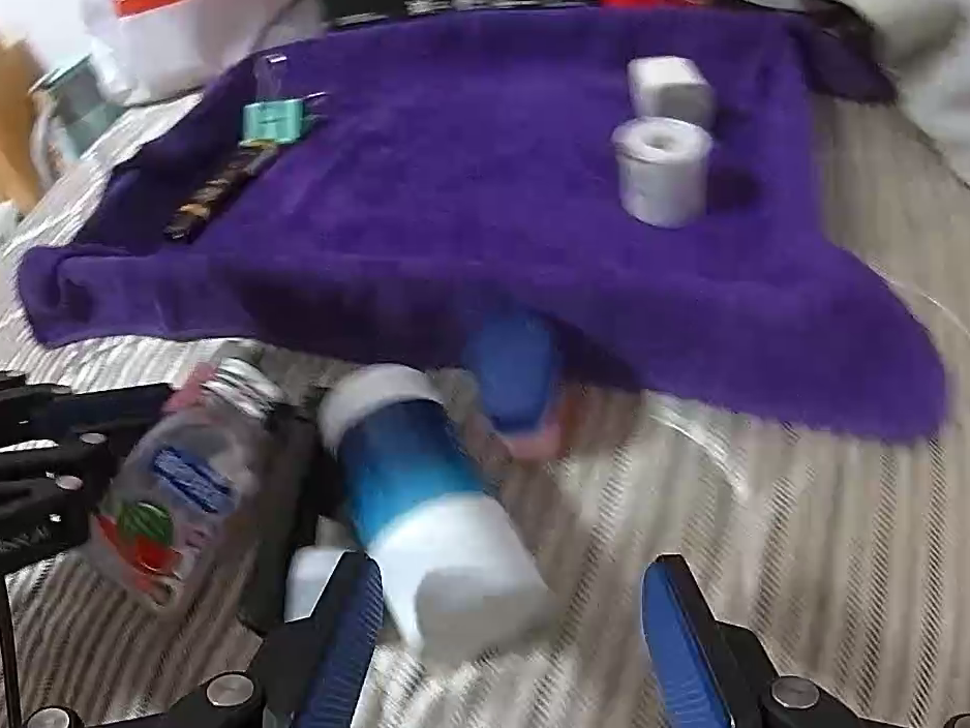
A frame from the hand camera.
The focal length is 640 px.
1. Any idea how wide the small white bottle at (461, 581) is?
About 3.3 cm
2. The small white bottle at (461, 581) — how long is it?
About 8.1 cm
